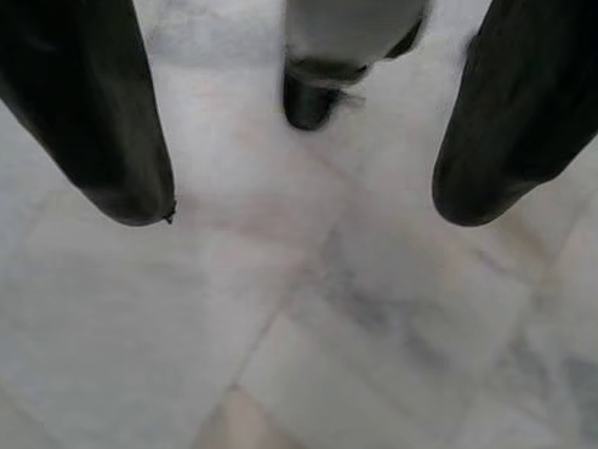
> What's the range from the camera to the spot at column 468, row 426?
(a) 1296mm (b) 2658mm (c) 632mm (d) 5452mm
(c)
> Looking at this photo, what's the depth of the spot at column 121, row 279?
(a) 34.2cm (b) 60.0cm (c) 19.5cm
(b)
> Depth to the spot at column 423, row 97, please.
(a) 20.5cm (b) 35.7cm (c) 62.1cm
(c)
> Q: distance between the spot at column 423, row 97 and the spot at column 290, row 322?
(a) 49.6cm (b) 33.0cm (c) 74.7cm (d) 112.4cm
(b)
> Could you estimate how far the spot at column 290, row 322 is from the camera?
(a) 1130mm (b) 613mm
(b)
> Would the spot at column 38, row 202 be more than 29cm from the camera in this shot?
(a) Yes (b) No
(a)
